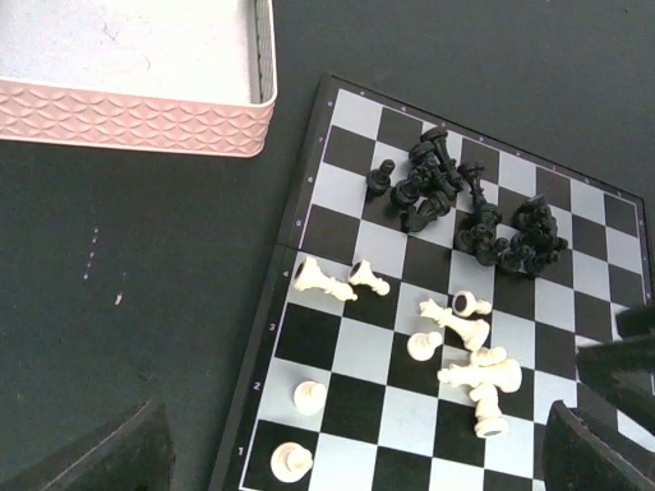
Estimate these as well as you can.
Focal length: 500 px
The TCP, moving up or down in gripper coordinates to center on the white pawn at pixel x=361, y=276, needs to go 0.06m down.
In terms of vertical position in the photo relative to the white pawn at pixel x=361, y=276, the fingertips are further down.
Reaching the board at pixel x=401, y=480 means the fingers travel 0.02m to the right, 0.14m down and 0.11m forward.
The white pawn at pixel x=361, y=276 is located 0.19m from the end effector's fingertips.
